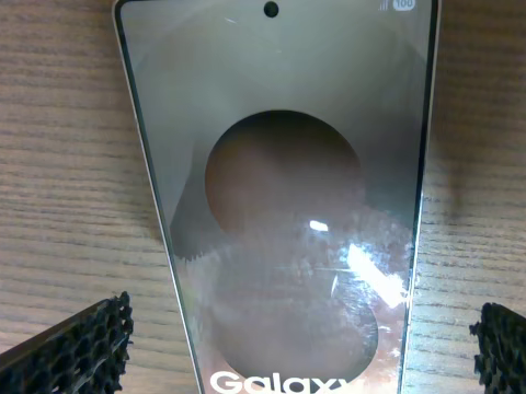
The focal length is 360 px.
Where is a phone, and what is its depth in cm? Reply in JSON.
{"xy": [279, 85], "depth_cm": 8.9}
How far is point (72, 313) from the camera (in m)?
0.131
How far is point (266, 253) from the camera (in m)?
0.108
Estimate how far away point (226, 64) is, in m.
0.087
